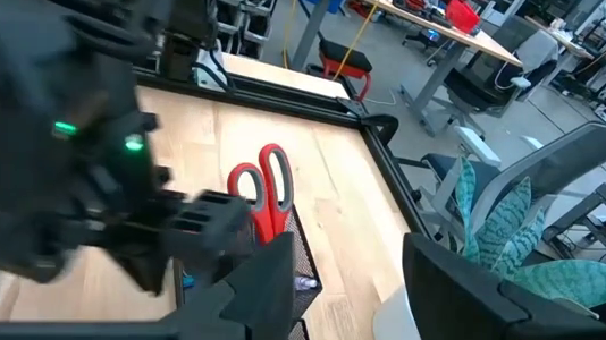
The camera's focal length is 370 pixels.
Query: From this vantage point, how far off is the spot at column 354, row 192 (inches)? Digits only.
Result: 23.4
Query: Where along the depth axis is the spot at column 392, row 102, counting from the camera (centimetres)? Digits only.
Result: 302.9
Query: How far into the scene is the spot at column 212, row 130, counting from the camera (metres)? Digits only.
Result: 0.567
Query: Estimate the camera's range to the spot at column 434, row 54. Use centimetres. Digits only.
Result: 416.1
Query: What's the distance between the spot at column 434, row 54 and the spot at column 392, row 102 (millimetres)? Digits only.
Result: 1552
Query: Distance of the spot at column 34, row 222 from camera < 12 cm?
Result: no
